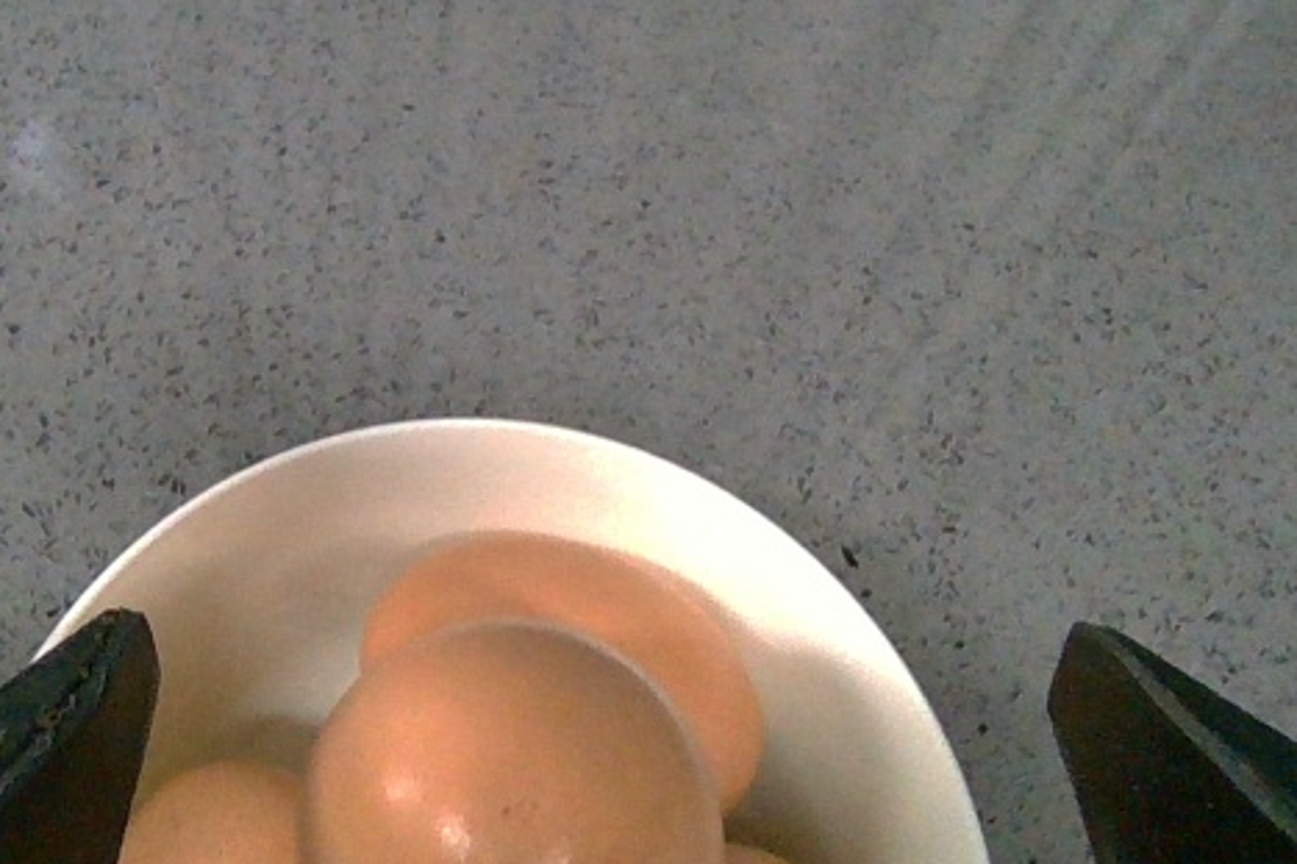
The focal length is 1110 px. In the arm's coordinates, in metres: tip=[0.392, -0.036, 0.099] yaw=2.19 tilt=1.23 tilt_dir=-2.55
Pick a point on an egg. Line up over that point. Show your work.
Egg: pixel (512, 837)
Spot straight below the gripper: (586, 654)
Offset right in the image ≈ -0.007 m
Offset up in the image ≈ -0.016 m
Image right, in the arm's axes = (cos(yaw), sin(yaw)) = (cos(2.19), sin(2.19)) = (-0.580, 0.814)
Image up, in the arm's axes = (-sin(yaw), cos(yaw)) = (-0.814, -0.580)
Move = offset right × image right + offset up × image up = -0.007 × (-0.580, 0.814) + (-0.016) × (-0.814, -0.580) = (0.017, 0.004) m
New position = tip + move = (0.392, -0.036) + (0.017, 0.004) = (0.409, -0.032) m
Length of the move = √(0.017² + 0.004²) = 0.017 m
Already lined up (within 0.02 m)? 0.017 < 0.02, so yes
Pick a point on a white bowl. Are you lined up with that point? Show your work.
White bowl: pixel (259, 579)
Spot straight below the gripper: (586, 654)
Offset right in the image ≈ -0.037 m
Offset up in the image ≈ 0.030 m
Image right, in the arm's axes = (cos(yaw), sin(yaw)) = (cos(2.19), sin(2.19)) = (-0.580, 0.814)
Image up, in the arm's axes = (-sin(yaw), cos(yaw)) = (-0.814, -0.580)
Move = offset right × image right + offset up × image up = -0.037 × (-0.580, 0.814) + 0.030 × (-0.814, -0.580) = (-0.003, -0.048) m
New position = tip + move = (0.392, -0.036) + (-0.003, -0.048) = (0.389, -0.084) m
Length of the move = √((-0.003)² + (-0.048)²) = 0.048 m
Lined up (within 0.02 m)? 0.048 ≥ 0.02, so no
